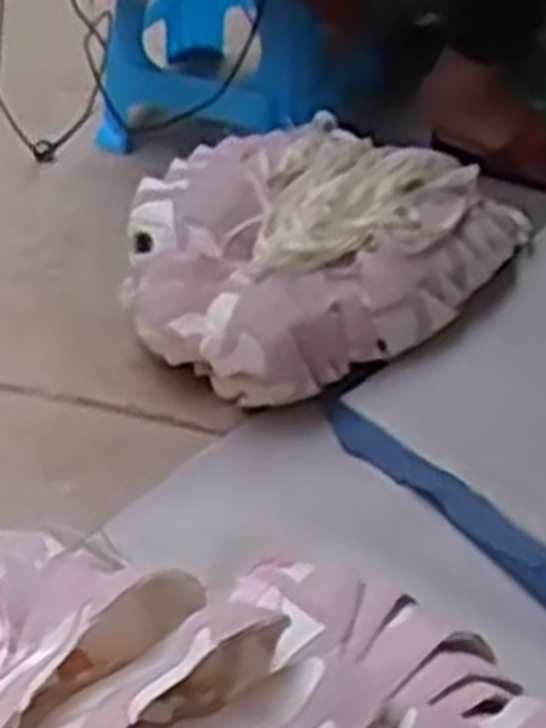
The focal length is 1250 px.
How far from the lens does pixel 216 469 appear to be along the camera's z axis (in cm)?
127.4

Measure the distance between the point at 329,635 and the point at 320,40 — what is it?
1.036m

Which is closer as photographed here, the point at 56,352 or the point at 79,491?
the point at 79,491

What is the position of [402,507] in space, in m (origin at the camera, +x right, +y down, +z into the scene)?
(0.124, 0.138, 1.214)

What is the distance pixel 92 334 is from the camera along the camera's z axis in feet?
4.689

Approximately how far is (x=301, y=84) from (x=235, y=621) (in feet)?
3.652

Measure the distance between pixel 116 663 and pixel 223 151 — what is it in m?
0.844

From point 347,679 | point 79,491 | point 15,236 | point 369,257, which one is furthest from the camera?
point 15,236

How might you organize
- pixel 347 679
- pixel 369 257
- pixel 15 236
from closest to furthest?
pixel 347 679
pixel 369 257
pixel 15 236

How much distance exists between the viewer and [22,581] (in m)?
0.811

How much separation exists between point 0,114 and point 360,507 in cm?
81.5

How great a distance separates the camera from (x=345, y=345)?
4.253 feet

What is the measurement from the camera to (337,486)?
1253 mm

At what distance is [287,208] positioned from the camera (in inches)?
52.72

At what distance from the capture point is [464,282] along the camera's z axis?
1.375 m

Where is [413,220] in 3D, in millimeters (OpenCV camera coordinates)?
(139, -141, 1317)

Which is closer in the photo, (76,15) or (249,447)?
(249,447)

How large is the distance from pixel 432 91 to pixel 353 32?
13.4cm

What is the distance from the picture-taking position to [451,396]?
134.0 centimetres

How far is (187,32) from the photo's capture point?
1.998m

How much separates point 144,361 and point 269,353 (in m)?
0.188

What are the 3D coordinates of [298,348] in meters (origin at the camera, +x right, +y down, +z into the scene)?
(0.024, -0.013, 1.241)
